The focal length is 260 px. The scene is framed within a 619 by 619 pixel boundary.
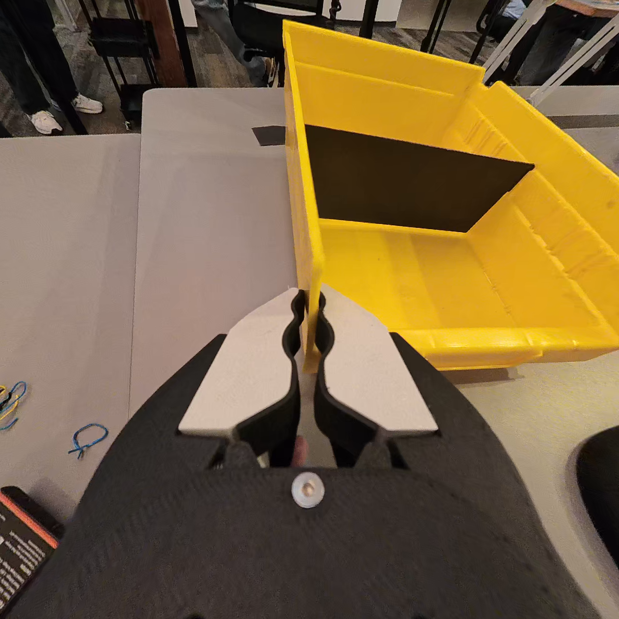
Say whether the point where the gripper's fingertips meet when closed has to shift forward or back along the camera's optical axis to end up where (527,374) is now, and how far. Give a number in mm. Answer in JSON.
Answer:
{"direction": "forward", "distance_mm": 58}

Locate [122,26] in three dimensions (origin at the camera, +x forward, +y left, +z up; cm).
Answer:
(142.5, 102.8, 155.4)

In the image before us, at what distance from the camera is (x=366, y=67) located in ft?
0.783

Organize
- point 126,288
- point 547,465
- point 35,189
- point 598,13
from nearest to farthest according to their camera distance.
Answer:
point 547,465 < point 126,288 < point 35,189 < point 598,13

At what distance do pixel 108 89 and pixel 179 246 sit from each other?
104.64 inches

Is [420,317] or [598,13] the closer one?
[420,317]

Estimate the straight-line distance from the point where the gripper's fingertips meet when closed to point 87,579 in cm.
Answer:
12.0

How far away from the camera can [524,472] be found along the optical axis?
0.164 m

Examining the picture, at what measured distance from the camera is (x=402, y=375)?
77 millimetres

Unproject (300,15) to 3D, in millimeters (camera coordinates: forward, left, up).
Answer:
(1416, 50, 1600)

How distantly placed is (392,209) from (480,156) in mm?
69

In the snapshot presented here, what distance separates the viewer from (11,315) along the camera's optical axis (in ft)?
0.802

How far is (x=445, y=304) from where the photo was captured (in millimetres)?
210

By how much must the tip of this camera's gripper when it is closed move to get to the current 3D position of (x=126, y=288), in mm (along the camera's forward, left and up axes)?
(130, 193, 12)

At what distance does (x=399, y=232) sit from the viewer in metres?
0.239

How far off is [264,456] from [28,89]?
2286 millimetres

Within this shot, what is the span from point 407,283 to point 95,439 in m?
0.274

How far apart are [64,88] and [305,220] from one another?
2.426m

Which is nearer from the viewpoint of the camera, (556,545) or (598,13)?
(556,545)

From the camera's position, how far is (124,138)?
1.366ft

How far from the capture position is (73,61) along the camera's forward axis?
6.866 feet

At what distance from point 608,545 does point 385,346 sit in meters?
0.196

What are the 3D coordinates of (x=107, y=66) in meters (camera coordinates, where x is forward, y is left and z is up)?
(1.396, 1.084, 1.308)

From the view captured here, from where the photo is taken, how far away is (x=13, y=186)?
1.093 ft

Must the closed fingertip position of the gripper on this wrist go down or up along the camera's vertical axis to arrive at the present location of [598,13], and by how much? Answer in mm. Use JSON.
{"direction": "up", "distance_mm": 1660}

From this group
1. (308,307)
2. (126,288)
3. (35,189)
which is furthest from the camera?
(35,189)

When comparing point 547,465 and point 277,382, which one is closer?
point 277,382
